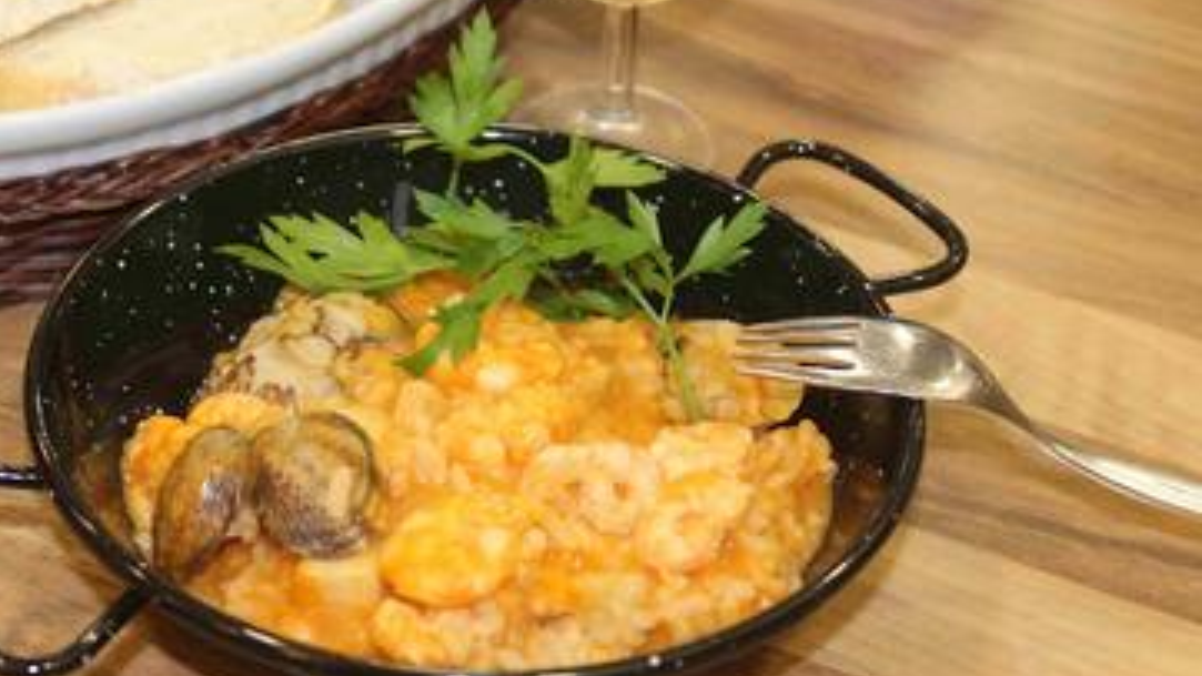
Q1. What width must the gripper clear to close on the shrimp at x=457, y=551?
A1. 23 mm

